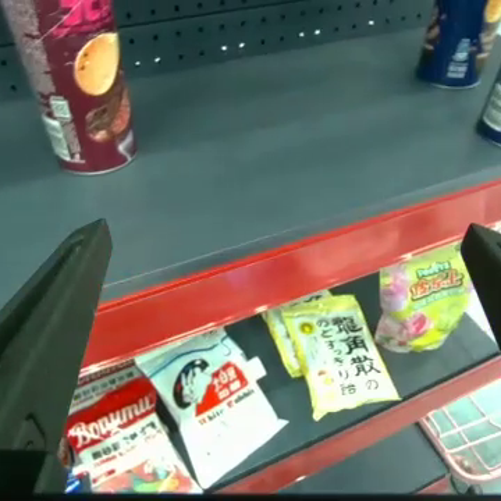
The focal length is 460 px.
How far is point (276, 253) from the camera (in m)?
0.302
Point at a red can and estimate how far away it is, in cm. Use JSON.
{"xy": [63, 28], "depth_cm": 28.4}
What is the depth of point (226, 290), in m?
0.298
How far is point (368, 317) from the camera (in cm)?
76.3
